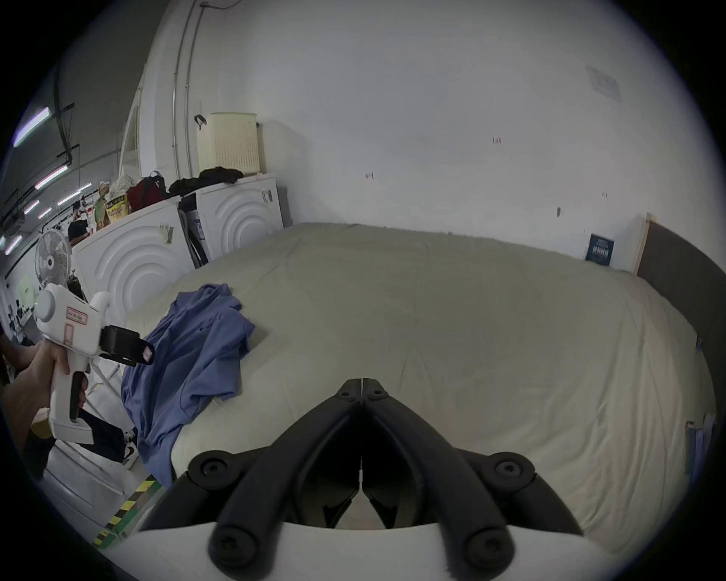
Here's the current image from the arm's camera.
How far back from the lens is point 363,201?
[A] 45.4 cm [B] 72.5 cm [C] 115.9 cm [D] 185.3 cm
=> [C]
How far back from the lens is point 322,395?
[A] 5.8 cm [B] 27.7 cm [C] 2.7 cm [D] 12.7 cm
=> [B]
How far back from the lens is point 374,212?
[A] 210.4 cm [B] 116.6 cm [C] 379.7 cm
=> [B]
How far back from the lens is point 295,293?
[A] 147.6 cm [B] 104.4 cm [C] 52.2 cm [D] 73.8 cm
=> [C]
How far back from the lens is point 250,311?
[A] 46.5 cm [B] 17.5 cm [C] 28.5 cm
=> [A]
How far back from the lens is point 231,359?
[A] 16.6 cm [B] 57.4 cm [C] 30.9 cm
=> [C]
